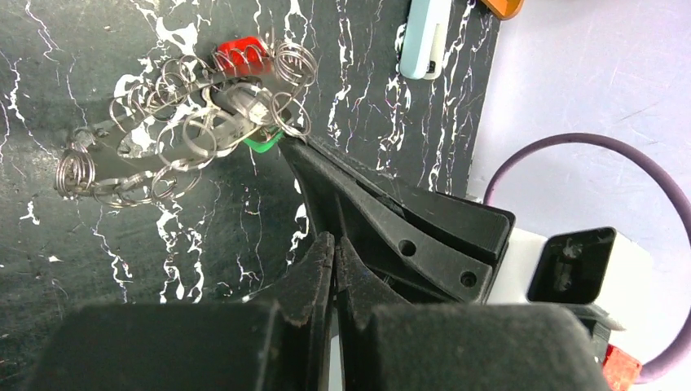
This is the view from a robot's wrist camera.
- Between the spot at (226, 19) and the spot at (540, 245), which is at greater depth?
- the spot at (226, 19)
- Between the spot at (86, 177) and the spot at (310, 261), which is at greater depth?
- the spot at (86, 177)
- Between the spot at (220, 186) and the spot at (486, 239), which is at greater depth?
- the spot at (220, 186)
